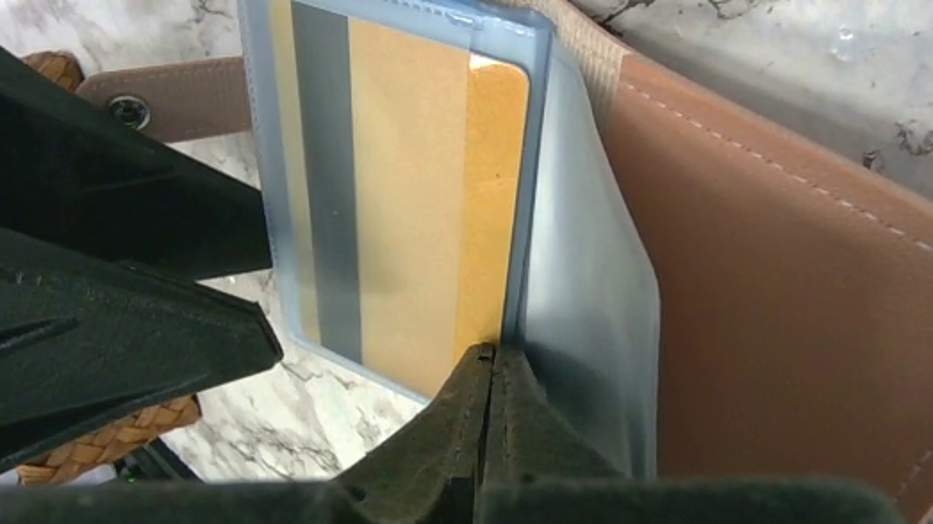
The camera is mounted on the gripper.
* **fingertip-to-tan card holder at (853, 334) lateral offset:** 5 cm right
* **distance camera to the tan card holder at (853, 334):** 10 cm
